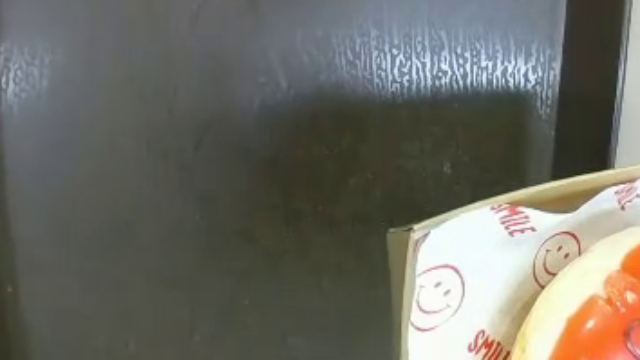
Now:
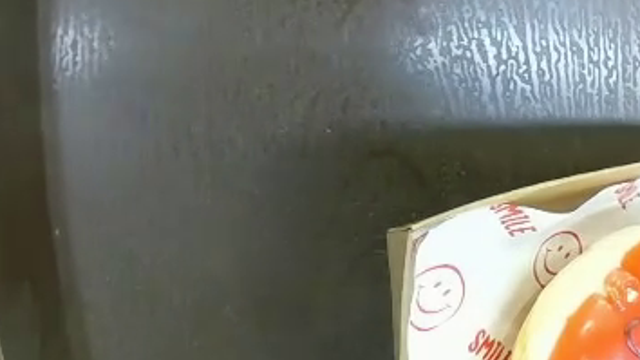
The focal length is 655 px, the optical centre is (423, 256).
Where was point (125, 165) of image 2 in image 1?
[58, 236]
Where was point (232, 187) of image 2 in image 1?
[135, 253]
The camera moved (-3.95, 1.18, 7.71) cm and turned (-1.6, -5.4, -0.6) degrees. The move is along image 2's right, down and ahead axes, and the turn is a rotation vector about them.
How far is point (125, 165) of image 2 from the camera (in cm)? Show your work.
Match in image 1: (58, 236)
Lens distortion: too large to triangulate
Depth by eye: about 19.8 cm
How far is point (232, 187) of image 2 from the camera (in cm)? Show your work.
Match in image 1: (135, 253)
Lens distortion: too large to triangulate
Depth by eye: about 20.2 cm
